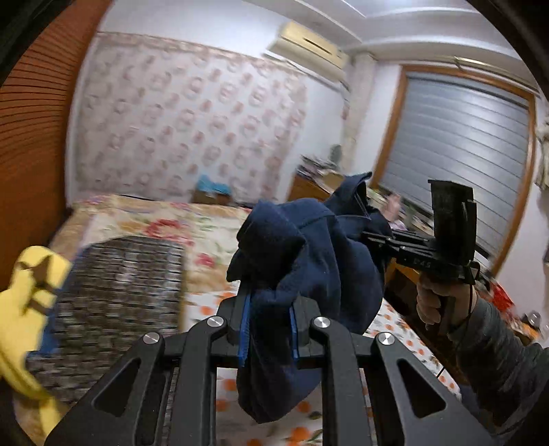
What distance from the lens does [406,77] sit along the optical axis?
4.594 ft

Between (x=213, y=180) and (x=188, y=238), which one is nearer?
(x=188, y=238)

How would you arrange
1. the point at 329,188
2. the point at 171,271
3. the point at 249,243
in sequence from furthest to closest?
the point at 329,188 → the point at 171,271 → the point at 249,243

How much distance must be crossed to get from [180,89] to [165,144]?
532 millimetres

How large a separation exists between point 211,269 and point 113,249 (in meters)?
0.592

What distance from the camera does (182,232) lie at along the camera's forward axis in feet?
3.404

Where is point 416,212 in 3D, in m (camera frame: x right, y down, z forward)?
(1.300, -0.164, 1.555)

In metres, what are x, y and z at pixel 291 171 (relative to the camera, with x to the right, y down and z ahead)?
(0.248, -0.666, 2.329)

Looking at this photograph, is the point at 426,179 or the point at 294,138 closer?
the point at 426,179

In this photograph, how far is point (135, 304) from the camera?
0.200 metres

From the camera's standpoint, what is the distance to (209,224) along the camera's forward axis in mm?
1191

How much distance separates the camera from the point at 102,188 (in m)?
1.499

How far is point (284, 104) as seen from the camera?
74.95 inches

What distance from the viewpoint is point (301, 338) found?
72mm

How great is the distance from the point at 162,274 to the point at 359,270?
0.246 metres

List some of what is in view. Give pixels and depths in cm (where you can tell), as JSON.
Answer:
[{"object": "grey window blind", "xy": [456, 151]}, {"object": "air conditioner", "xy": [309, 43]}, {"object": "bed", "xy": [212, 240], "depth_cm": 106.6}, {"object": "navy garment", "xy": [309, 260]}]

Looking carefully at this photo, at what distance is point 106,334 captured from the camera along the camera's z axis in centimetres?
15.7

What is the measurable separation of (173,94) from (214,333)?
2014 mm
